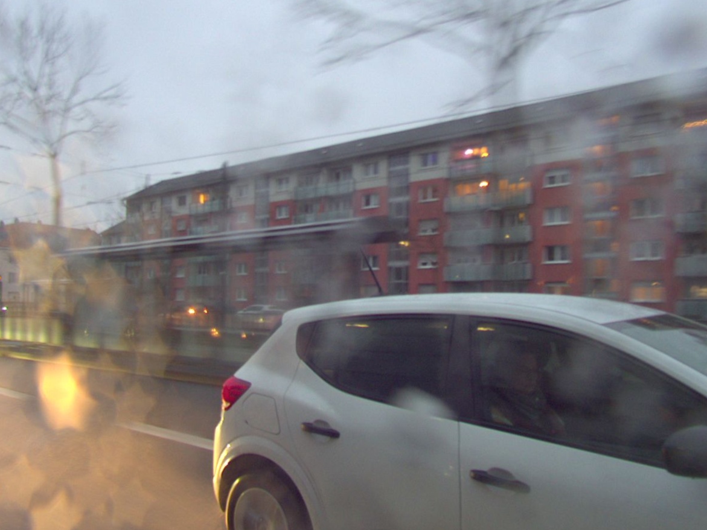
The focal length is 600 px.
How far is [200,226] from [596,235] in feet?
140

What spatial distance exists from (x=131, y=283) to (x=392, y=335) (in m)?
11.4

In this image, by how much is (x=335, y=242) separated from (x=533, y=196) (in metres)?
36.6

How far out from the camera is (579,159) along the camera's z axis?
4255 cm

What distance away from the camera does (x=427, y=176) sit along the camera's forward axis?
4938 cm

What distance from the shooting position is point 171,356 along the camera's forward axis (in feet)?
40.3

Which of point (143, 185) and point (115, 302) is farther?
point (143, 185)

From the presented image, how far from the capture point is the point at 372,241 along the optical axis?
11.3 meters

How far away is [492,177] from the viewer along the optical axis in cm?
4645

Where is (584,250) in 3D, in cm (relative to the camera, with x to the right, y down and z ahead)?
(1558, -91, 4199)

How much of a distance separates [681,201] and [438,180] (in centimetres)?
1703

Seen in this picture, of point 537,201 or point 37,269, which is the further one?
point 37,269

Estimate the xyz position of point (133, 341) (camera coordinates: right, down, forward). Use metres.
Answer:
(-4.97, 1.67, 13.23)

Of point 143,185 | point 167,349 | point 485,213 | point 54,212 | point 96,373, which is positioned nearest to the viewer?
point 96,373

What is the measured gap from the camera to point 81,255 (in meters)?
14.5

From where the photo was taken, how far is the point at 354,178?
176ft

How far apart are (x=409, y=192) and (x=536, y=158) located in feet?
34.3

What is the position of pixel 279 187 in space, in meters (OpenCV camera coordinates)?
(-7.36, -7.49, 59.74)

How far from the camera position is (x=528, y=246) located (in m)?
45.0

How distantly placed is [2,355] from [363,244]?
10745 millimetres

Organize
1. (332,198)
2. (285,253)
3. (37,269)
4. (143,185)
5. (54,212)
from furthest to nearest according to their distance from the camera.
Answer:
1. (37,269)
2. (332,198)
3. (143,185)
4. (54,212)
5. (285,253)

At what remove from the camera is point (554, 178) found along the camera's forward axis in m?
44.0

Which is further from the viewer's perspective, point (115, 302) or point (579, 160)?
point (579, 160)
